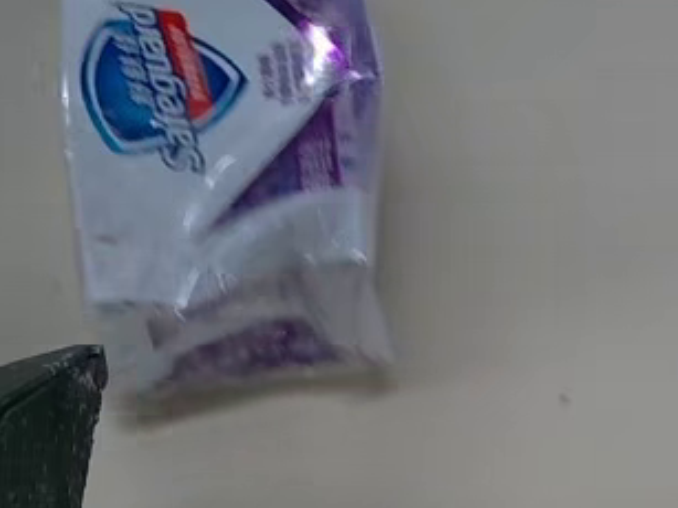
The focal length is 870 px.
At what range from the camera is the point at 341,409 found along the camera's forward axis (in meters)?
0.172

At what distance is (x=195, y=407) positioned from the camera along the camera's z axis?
0.169m

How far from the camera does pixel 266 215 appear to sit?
149 millimetres

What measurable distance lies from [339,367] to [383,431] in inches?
0.61

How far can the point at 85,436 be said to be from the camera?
96 mm

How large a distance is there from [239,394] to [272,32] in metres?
0.072

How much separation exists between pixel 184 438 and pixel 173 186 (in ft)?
0.162

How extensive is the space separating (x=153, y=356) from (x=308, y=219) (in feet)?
0.119

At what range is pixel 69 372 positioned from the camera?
0.297 feet

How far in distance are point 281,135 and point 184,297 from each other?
37mm

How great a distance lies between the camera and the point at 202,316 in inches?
5.70

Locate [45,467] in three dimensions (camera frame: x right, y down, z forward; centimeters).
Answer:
(-2.8, 2.1, 8.1)

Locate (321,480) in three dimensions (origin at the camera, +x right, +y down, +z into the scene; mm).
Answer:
(-3, 43, 162)

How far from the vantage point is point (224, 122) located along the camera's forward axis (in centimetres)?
15.9

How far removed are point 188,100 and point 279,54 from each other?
2.0 centimetres

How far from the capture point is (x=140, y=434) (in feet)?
0.538

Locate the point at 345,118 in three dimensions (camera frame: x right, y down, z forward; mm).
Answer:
(1, -25, 161)

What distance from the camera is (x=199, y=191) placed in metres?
0.151
